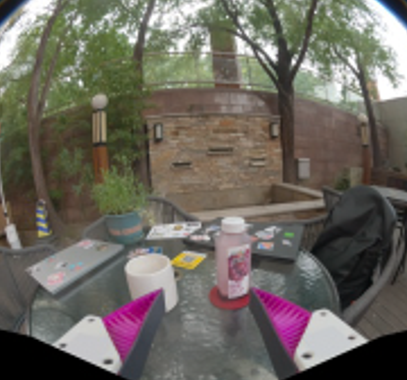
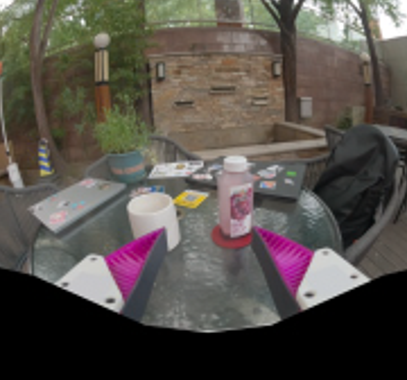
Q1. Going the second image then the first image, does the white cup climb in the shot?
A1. no

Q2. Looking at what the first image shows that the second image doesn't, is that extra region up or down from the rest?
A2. up

